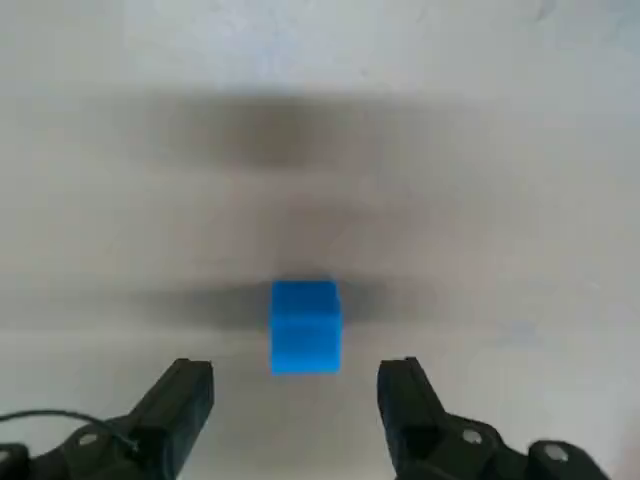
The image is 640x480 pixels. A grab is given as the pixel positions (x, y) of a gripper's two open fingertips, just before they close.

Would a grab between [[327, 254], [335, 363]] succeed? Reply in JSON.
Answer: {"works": true}

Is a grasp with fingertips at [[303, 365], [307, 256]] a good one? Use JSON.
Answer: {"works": true}

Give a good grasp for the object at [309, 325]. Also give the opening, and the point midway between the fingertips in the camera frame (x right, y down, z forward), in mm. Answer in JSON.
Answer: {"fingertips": [[252, 316], [355, 312]], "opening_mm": 58, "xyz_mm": [-11, 40, 219]}

